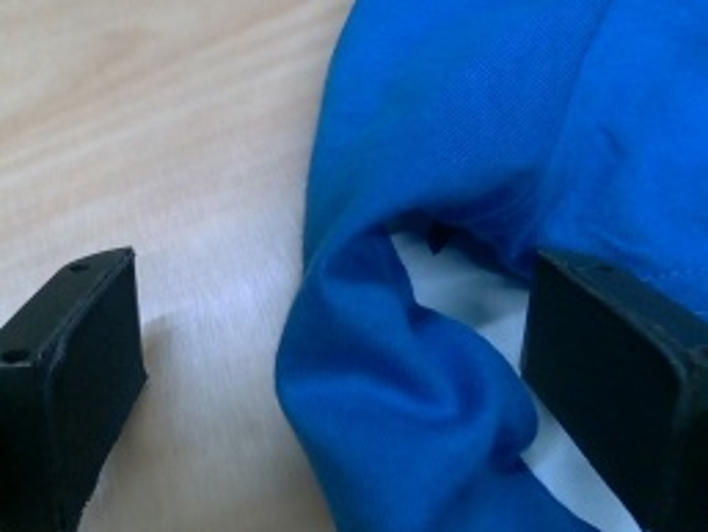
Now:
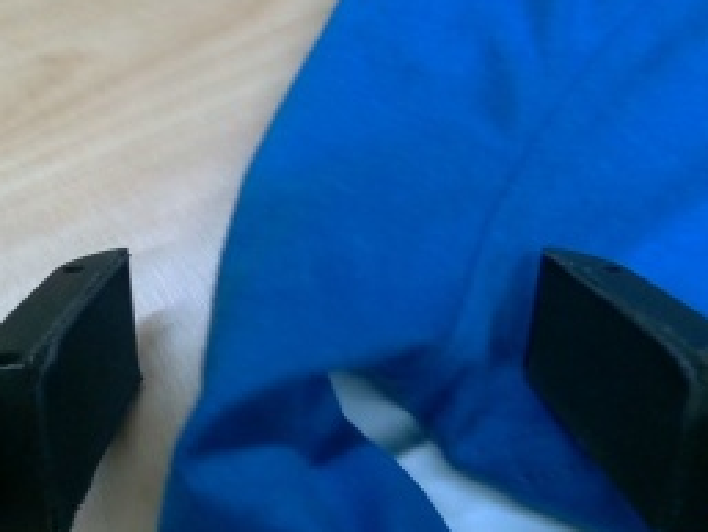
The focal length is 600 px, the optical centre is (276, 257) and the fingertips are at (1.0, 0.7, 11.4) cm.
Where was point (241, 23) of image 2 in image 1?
[295, 4]
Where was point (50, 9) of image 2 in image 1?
out of view
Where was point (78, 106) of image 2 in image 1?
[143, 78]
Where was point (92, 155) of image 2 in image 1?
[157, 123]
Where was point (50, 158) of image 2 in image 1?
[117, 125]
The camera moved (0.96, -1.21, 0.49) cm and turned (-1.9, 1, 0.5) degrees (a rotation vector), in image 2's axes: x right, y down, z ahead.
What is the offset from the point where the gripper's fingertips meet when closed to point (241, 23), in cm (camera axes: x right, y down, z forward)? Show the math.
Same point in image 1: (295, 4)
Lens distortion: small
Without the rotation = (295, 4) rotated by (1.9, -1, -0.5) degrees = (282, -20)
Disparity in y = -20 - 23 = -43 px
Pixels from centre = -20 - 257 = -277 px
Depth = (focal length * move down - pixels from centre * move ahead) / disparity = (600 * (-1.21) - (-277) * 0.49) / (-43) = (-726 - (-135.73)) / (-43) = -590.27 / (-43) = 13.7 cm
Right of the camera = (x - centre x) * depth / focal length = (241 - 276) * 13.7 / 600 = -0.8 cm
Down from the camera = (y - centre y) * depth / focal length = (23 - 257) * 13.7 / 600 = -5.3 cm
Offset = (right, down, depth) - fingertips = (-0.8, -5.3, 13.7) - (1.0, 0.7, 11.4) = (-1.8, -6.0, 2.3) cm
Between the fingers? no
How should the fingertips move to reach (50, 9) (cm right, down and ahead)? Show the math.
Same point in image 1: out of view, so can't triangulate
Depth: about 13.9 cm
Right of the camera = (x - centre x) * depth / focal length = (50 - 276) * 13.9 / 600 = -5.2 cm
Down from the camera = (y - centre y) * depth / focal length = (9 - 257) * 13.9 / 600 = -5.7 cm
Offset = (right, down, depth) - fingertips = (-5.2, -5.7, 13.9) - (1.0, 0.7, 11.4) = (-6.2, -6.4, 2.5) cm
Between the fingers? no
